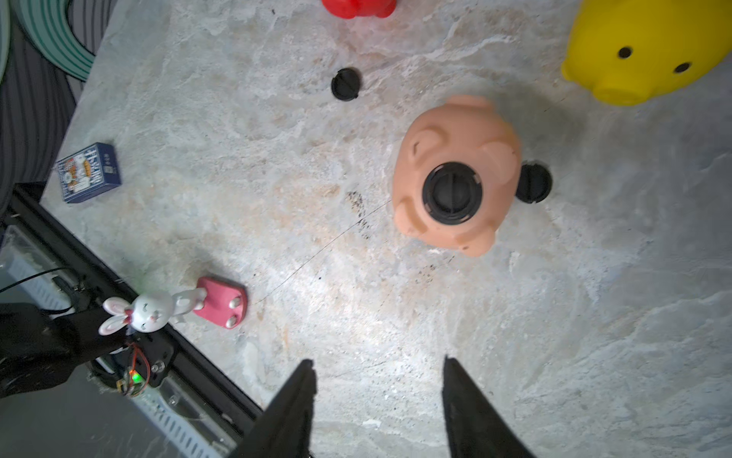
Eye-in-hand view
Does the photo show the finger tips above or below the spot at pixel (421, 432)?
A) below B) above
B

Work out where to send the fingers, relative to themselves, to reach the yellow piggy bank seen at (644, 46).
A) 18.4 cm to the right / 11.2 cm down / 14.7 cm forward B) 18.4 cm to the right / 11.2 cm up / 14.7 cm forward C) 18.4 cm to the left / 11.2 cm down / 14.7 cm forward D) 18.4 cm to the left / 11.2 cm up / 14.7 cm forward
B

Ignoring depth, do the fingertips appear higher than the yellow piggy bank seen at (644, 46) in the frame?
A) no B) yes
A

